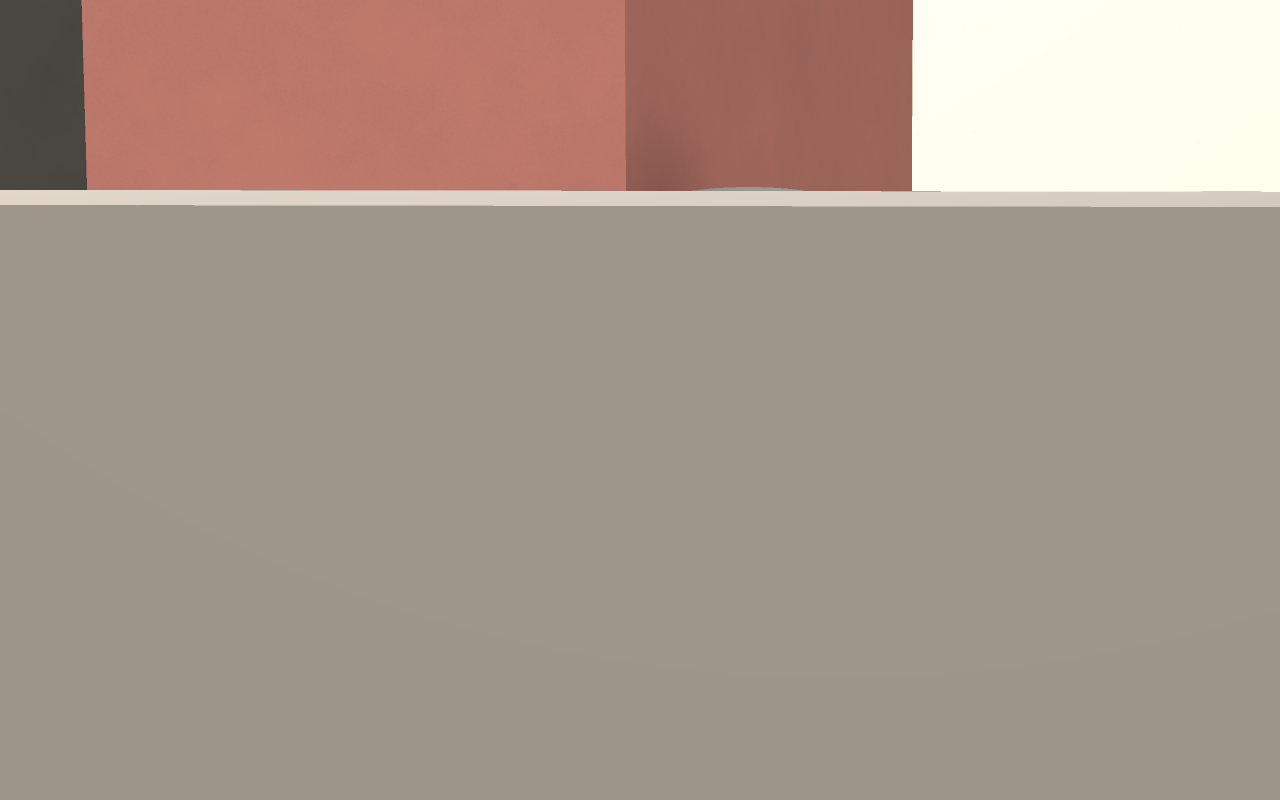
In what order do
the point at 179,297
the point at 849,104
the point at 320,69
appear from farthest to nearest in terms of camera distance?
1. the point at 849,104
2. the point at 320,69
3. the point at 179,297

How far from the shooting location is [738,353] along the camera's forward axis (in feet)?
3.959

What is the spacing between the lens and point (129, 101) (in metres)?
1.754

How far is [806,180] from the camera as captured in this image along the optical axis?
186.1cm

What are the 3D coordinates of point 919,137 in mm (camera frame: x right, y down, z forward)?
(282, -265, 5161)

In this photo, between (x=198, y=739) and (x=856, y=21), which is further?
(x=856, y=21)

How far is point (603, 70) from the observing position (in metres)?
1.687

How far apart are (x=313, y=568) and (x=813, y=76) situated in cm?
67.2

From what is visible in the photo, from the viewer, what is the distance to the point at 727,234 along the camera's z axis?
120.1cm

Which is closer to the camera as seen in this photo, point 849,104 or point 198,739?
point 198,739

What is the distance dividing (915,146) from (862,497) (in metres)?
3.966

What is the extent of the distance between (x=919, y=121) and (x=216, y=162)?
3.443 meters

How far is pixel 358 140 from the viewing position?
1.725m

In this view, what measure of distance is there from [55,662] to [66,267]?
3.81 inches

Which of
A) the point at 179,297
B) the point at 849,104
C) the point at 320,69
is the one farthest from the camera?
the point at 849,104

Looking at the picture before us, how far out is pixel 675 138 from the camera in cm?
173.3

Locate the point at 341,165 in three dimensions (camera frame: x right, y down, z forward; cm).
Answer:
(-10.1, -7.9, 173.0)

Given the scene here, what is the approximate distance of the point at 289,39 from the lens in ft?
5.666

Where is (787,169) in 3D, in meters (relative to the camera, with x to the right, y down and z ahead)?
(0.053, -0.083, 1.841)

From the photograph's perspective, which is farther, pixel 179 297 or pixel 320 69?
pixel 320 69

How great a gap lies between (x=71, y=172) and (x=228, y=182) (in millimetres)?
2889

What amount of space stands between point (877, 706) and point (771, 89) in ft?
2.042

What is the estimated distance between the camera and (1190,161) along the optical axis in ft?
17.006
